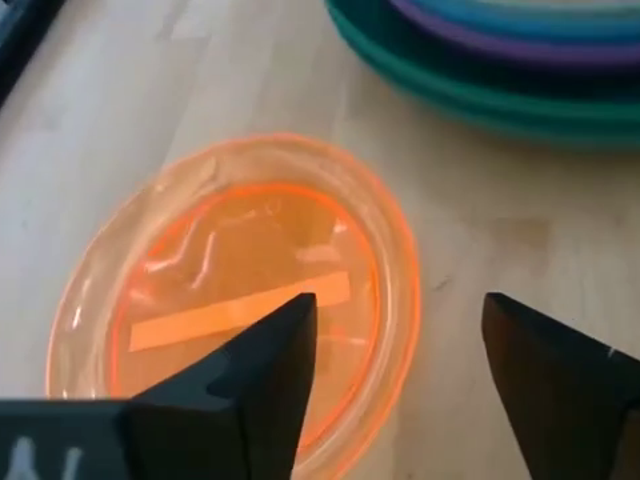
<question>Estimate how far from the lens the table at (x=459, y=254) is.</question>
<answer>15.5 centimetres.</answer>
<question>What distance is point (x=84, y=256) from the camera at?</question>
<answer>22.4 centimetres.</answer>
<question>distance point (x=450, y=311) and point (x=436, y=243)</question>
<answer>2.7 centimetres.</answer>
